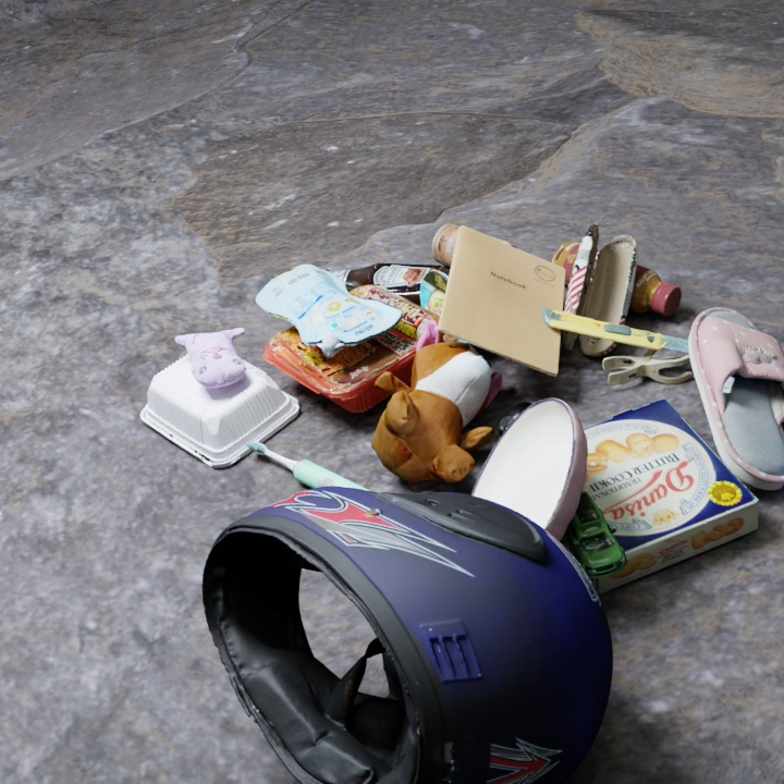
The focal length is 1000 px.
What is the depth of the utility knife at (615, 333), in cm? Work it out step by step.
Edge pixels: (542, 316), (688, 349)
Actual size across the view ≈ 17.5 cm
Apparent size = √((688 - 542)² + (349 - 316)²) = 150 px
Depth = focal length · actual size / apparent size = 1000 · 17.5 / 150 = 116.7 cm
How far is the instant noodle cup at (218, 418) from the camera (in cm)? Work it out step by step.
Edge pixels: (164, 368), (269, 438)
Actual size across the view ≈ 15.2 cm
Apparent size = √((269 - 164)² + (438 - 368)²) = 126 px
Depth = focal length · actual size / apparent size = 1000 · 15.2 / 126 = 120.6 cm
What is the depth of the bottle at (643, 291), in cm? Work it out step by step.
Edge pixels: (564, 242), (677, 311)
Actual size across the view ≈ 17.0 cm
Apparent size = √((677 - 564)² + (311 - 242)²) = 132 px
Depth = focal length · actual size / apparent size = 1000 · 17.0 / 132 = 128.8 cm
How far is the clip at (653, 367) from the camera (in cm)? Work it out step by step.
Edge pixels: (603, 368), (690, 366)
Actual size across the view ≈ 10.3 cm
Apparent size = √((690 - 603)² + (368 - 366)²) = 87 px
Depth = focal length · actual size / apparent size = 1000 · 10.3 / 87 = 118.4 cm
